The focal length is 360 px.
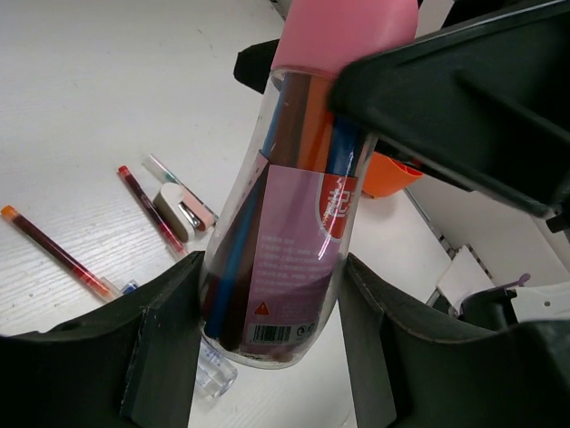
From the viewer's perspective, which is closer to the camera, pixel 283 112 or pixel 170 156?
pixel 283 112

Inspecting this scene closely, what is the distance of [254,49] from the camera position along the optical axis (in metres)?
0.15

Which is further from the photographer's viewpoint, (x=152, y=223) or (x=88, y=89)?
(x=88, y=89)

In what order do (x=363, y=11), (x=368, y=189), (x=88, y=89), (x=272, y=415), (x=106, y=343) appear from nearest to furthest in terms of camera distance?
1. (x=106, y=343)
2. (x=363, y=11)
3. (x=272, y=415)
4. (x=88, y=89)
5. (x=368, y=189)

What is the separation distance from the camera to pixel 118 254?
0.34 m

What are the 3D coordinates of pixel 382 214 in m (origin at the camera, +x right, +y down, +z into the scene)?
(0.177, 0.000, 0.642)

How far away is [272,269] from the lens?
0.11 metres

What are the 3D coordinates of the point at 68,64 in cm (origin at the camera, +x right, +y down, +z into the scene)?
(-24.9, -17.1, 40.9)

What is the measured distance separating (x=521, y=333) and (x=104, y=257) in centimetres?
35.5

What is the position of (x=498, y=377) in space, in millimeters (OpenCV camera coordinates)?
(25, 19, 41)

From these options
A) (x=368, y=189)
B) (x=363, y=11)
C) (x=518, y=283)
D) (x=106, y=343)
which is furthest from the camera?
(x=518, y=283)

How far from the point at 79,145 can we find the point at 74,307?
0.559ft

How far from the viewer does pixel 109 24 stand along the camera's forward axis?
1.556ft

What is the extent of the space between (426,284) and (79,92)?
0.59m

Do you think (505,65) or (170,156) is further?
(170,156)

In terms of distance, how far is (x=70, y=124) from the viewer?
0.38m

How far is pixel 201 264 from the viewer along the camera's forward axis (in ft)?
0.42

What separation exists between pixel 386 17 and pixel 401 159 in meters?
0.09

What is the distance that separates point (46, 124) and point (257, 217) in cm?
35.7

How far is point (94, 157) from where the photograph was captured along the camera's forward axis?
0.37 meters

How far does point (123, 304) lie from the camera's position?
8.8cm

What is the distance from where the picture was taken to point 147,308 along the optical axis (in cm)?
8.5

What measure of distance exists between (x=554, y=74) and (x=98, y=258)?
349 millimetres
